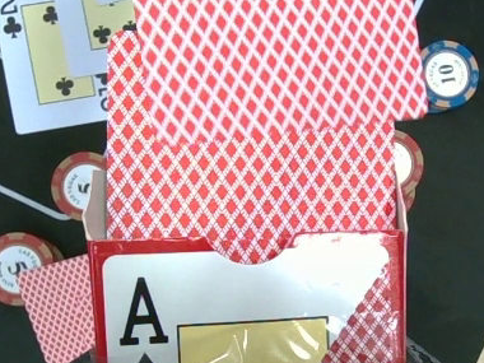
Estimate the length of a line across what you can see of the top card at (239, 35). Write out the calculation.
Real size ≈ 5.9 cm
Opposite edges: (143, 48), (413, 13)
Apparent size = √((413 - 143)² + (48 - 13)²) = 272 px
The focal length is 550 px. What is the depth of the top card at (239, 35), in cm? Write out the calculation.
Depth = focal length × real size / apparent size = 550 × 5.9 / 272 = 11.9 cm
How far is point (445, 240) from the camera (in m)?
0.336
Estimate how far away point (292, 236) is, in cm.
11.5
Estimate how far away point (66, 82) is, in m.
0.315
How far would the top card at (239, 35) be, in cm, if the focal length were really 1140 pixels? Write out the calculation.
Depth = focal length × real size / apparent size = 1140 × 5.9 / 272 = 24.7 cm
